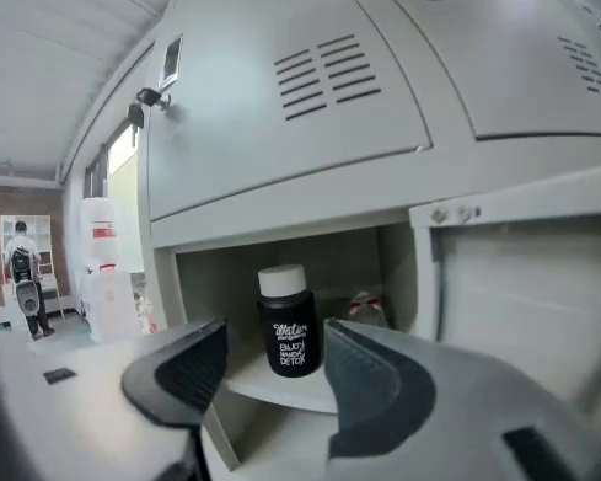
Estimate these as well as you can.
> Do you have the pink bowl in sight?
Nope
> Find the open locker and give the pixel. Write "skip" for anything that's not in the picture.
(343,266)
